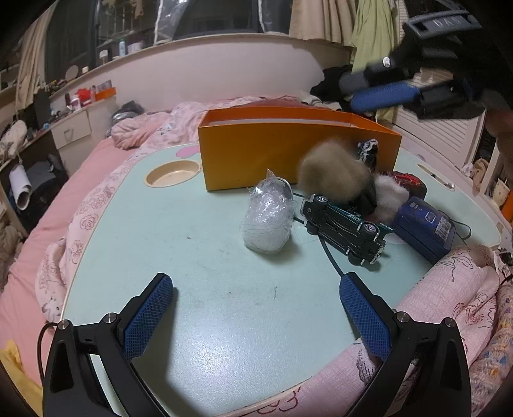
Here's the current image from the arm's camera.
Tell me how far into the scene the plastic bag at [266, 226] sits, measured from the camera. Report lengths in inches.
4.6 in
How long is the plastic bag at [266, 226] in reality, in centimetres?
5.2 cm
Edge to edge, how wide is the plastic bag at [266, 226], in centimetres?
2.8 cm
